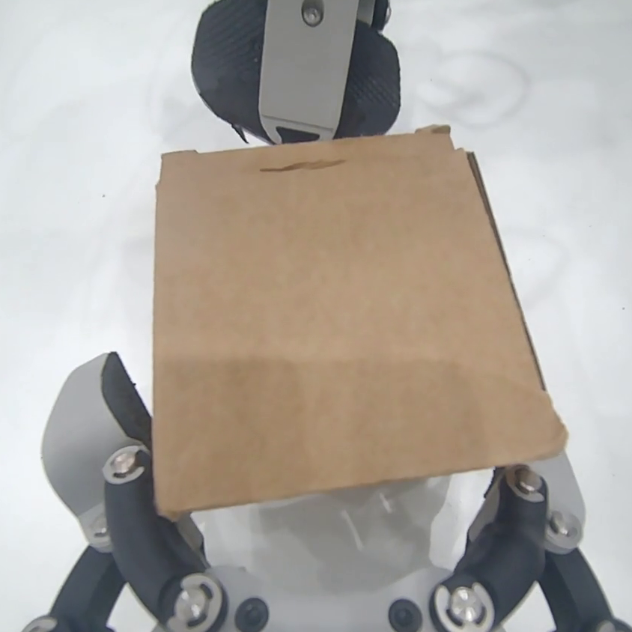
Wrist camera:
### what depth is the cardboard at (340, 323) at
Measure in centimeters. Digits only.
7.7

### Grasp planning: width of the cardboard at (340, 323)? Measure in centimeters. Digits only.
8.0

